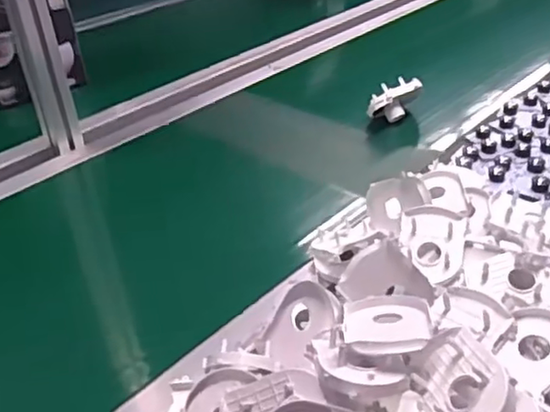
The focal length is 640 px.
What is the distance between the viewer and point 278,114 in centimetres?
109.4

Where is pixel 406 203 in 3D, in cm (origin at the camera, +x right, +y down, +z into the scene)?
(14.3, -0.3, 68.7)

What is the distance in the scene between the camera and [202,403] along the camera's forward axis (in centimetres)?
47.7

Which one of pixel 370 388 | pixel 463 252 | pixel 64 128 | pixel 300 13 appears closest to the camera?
pixel 370 388

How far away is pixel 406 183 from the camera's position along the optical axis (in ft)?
2.242

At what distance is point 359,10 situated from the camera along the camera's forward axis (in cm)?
128.0

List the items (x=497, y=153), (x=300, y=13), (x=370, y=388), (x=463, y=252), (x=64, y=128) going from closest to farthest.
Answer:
(x=370, y=388), (x=463, y=252), (x=497, y=153), (x=64, y=128), (x=300, y=13)

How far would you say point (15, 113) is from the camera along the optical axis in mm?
1069

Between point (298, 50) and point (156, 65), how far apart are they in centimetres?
45.6

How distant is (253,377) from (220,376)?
0.026 meters

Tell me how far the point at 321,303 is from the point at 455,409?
6.87 inches

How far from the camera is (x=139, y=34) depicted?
148.8cm

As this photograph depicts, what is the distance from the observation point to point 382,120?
3.121 ft

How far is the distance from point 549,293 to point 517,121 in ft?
1.328

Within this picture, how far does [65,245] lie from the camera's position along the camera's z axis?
3.114 ft

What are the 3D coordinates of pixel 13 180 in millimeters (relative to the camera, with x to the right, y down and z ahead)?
(-352, -34, 884)

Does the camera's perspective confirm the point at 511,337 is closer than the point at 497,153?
Yes

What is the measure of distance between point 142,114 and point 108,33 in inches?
20.80

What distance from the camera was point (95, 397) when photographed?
1.010 m

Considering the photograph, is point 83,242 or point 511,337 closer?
point 511,337

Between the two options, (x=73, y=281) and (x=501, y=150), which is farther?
(x=73, y=281)

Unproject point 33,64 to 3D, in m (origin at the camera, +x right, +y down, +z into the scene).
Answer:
(-0.315, -0.186, 0.853)

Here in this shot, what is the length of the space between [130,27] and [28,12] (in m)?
0.685
